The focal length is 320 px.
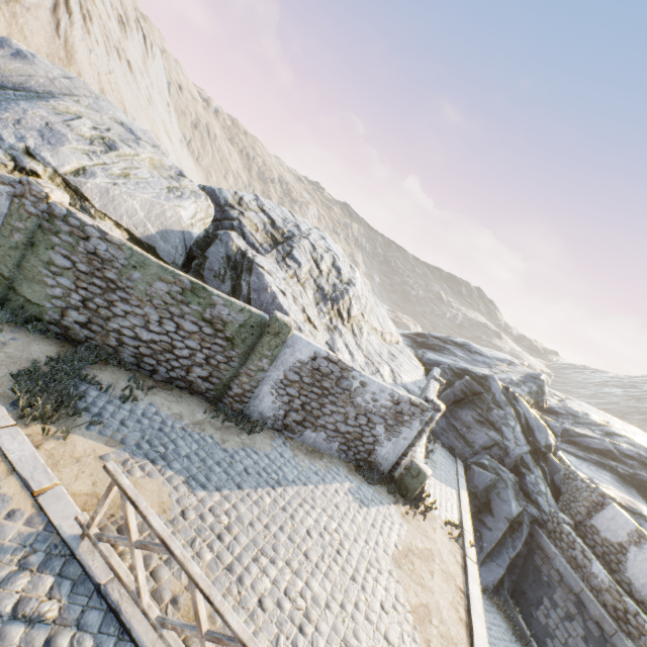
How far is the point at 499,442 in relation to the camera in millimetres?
17016

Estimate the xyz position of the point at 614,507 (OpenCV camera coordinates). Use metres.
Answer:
(12.76, 8.10, 14.20)

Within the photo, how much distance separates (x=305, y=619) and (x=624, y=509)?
68.0 ft

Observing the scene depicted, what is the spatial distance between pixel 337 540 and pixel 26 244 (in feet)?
32.5

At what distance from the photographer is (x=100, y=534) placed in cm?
459

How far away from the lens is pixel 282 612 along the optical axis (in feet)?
17.7

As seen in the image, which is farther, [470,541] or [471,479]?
[471,479]

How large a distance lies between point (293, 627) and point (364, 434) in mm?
5754

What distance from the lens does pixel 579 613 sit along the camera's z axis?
12.4 meters

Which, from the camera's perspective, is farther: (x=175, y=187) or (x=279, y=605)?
(x=175, y=187)

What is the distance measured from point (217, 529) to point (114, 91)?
40728 millimetres

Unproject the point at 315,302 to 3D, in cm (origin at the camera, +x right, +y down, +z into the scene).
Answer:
(-37, -102, 1592)

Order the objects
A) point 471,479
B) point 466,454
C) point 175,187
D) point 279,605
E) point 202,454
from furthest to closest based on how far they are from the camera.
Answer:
1. point 466,454
2. point 471,479
3. point 175,187
4. point 202,454
5. point 279,605

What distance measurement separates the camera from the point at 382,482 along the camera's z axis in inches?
430

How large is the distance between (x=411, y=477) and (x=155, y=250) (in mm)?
11349

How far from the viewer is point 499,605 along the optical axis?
46.2 feet

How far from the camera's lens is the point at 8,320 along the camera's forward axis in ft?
24.9

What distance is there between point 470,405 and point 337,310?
1009cm

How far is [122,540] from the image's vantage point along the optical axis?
440cm

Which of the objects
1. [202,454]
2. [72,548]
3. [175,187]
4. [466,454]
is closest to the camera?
[72,548]

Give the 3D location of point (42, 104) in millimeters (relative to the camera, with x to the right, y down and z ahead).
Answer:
(-8326, -6496, 9602)

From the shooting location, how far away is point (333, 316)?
16.3 meters

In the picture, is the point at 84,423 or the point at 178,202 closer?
the point at 84,423
